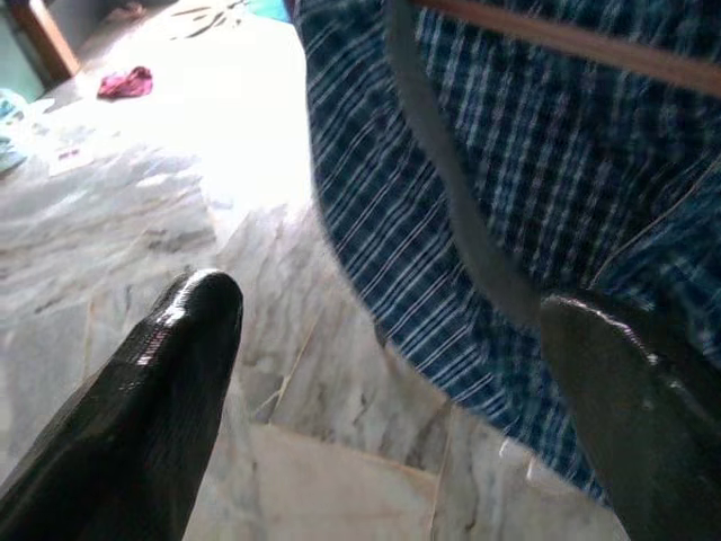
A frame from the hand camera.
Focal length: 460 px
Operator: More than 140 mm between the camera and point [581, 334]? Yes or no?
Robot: no
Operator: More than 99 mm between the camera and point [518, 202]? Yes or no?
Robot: yes
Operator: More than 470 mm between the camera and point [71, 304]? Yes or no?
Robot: yes
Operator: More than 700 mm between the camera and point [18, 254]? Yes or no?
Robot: yes
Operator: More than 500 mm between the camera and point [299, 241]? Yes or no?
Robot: yes
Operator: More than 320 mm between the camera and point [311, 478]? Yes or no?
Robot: yes
